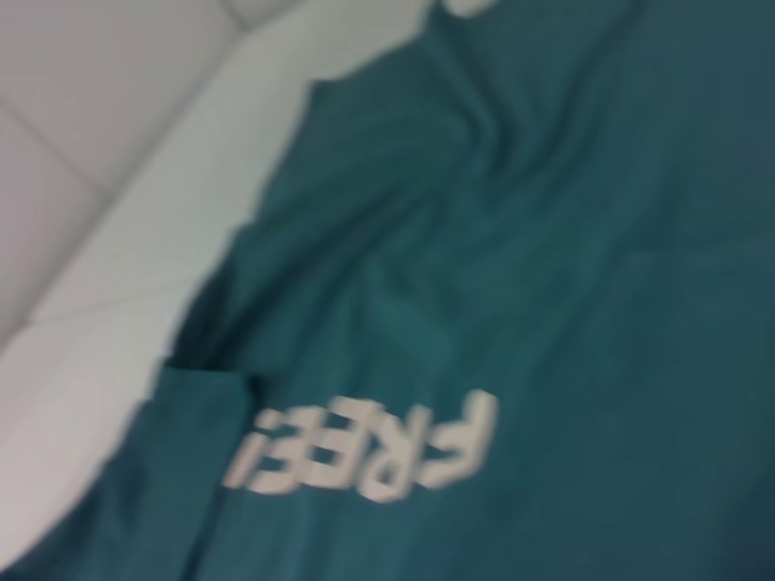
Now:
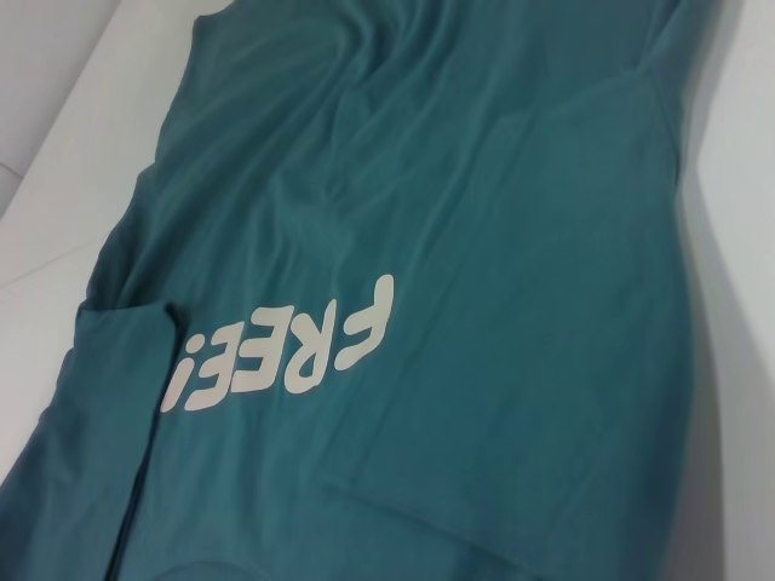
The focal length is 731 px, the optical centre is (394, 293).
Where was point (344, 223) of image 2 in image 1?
[442, 325]
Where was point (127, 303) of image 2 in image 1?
[206, 362]
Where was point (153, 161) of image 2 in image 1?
[246, 219]
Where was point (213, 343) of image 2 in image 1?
[288, 423]
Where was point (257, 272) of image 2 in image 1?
[343, 358]
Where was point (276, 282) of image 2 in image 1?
[363, 373]
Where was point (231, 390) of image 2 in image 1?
[302, 480]
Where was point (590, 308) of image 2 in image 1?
[721, 485]
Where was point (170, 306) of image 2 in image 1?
[251, 376]
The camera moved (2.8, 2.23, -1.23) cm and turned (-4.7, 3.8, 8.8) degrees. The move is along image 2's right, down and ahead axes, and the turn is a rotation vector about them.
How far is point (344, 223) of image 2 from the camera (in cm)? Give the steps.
Same point in image 1: (442, 325)
Lens distortion: small
With the camera's turn undone = (442, 325) rotated by (4.7, -3.8, -8.8) degrees = (393, 261)
Disparity in x = 393 - 344 = 49 px
Pixels from centre = 393 - 394 = -1 px
Depth = (focal length * move right - pixels from centre * move ahead) / disparity = (731 * 2.8 - (-1) * (-1.23)) / 49 = (2046.8 - 1.23) / 49 = 2045.57 / 49 = 41.7 cm
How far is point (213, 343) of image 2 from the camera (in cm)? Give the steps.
Same point in image 1: (288, 423)
Lens distortion: small
With the camera's turn undone = (288, 423) rotated by (4.7, -3.8, -8.8) degrees = (256, 381)
Disparity in x = 256 - 213 = 43 px
Pixels from centre = 256 - 394 = -138 px
Depth = (focal length * move right - pixels from centre * move ahead) / disparity = (731 * 2.8 - (-138) * (-1.23)) / 43 = (2046.8 - 169.74) / 43 = 1877.06 / 43 = 43.7 cm
